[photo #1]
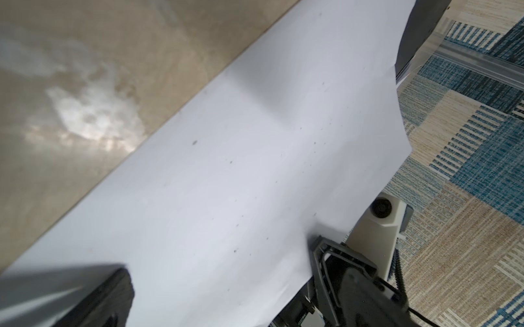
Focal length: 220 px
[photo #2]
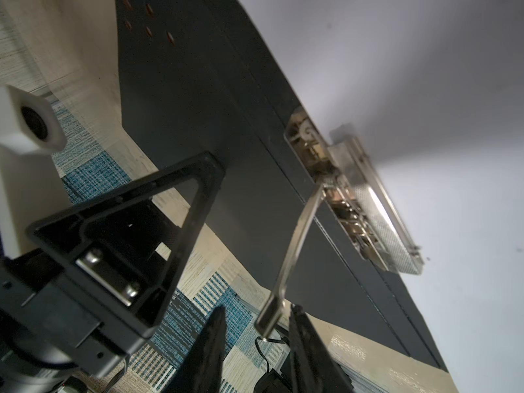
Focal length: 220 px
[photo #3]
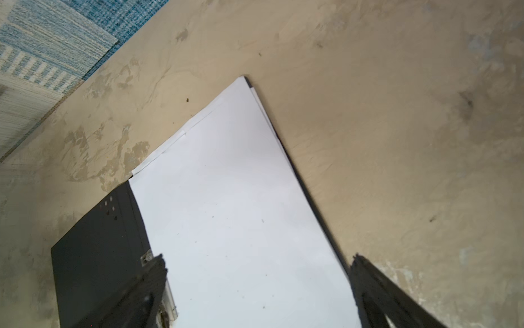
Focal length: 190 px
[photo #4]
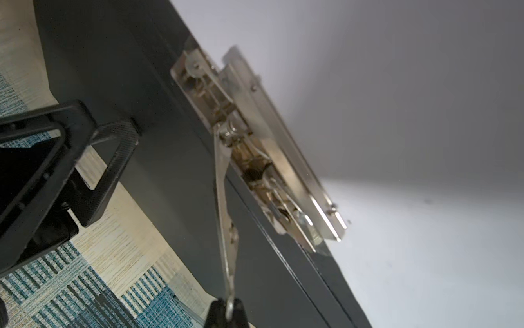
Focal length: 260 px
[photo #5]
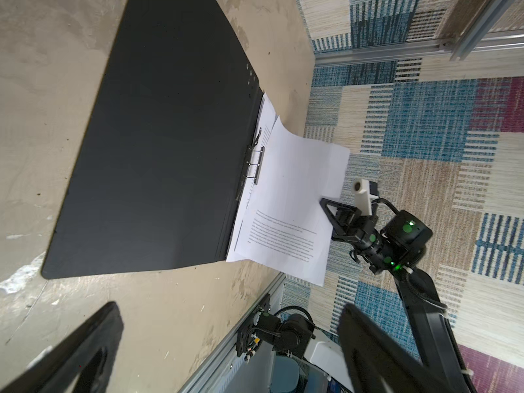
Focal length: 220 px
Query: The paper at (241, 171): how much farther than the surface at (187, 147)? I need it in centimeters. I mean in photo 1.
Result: Depth difference is 2.8 cm.
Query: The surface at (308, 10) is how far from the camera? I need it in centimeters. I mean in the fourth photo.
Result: 6.0 cm.
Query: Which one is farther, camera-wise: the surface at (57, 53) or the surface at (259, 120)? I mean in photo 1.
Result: The surface at (259, 120) is farther.
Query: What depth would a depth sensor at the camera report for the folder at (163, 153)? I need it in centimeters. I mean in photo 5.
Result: Maybe 22.2 cm.
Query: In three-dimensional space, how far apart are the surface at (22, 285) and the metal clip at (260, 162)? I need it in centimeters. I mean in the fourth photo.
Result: About 69.6 cm apart.
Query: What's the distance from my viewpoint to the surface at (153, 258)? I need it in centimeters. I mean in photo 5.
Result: The depth is 23.6 cm.
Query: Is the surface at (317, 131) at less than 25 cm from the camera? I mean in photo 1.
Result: Yes.
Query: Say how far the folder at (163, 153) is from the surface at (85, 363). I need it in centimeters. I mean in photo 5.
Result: My estimate is 18.7 cm.
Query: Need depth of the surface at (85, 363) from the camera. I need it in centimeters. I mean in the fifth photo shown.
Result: 6.8 cm, roughly.
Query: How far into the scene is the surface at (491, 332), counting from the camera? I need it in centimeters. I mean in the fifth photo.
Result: I'd estimate 69.9 cm.
